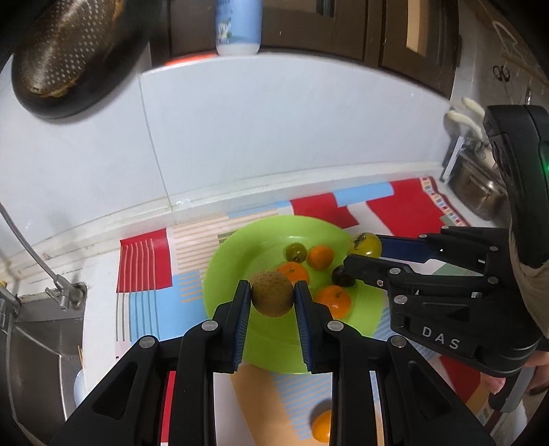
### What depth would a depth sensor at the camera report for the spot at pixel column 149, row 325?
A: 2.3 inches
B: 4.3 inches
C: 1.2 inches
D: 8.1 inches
D: 8.1 inches

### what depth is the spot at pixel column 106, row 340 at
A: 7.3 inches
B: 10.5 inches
A: 7.3 inches

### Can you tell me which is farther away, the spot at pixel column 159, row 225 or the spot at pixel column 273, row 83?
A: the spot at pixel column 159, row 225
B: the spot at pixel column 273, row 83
A: the spot at pixel column 159, row 225

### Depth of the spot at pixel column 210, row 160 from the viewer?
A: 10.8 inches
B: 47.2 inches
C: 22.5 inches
A: 10.8 inches

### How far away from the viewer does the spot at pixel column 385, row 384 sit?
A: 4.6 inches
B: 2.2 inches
B: 2.2 inches

